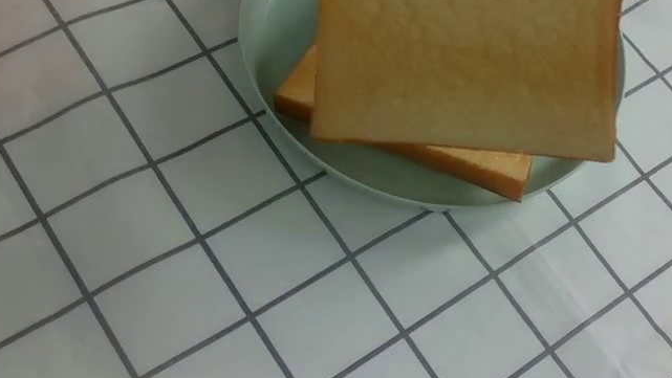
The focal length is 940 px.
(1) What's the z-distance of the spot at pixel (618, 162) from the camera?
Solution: 44.6 cm
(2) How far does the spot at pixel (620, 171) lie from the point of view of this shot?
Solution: 44.4 cm
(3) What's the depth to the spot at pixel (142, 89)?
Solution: 43.6 cm
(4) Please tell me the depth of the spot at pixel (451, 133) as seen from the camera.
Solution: 34.1 cm
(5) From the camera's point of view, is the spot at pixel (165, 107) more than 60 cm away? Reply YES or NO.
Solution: NO
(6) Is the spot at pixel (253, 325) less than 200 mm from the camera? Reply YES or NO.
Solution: NO
